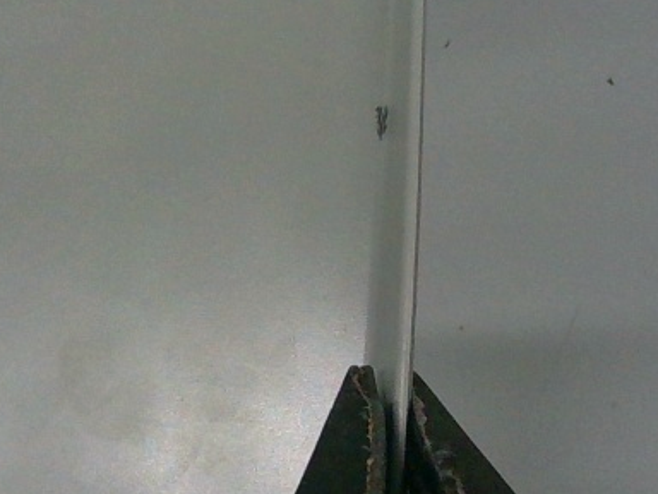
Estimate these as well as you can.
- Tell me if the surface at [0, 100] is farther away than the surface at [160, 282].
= yep
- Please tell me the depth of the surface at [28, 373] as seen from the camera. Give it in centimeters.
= 12.3
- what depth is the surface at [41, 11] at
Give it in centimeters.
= 15.9
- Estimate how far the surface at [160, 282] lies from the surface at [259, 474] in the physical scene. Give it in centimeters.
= 3.9
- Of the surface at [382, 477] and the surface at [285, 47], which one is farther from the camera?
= surface at [285, 47]
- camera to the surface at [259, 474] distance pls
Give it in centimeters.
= 10.6
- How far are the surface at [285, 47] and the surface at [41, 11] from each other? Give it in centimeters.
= 6.6
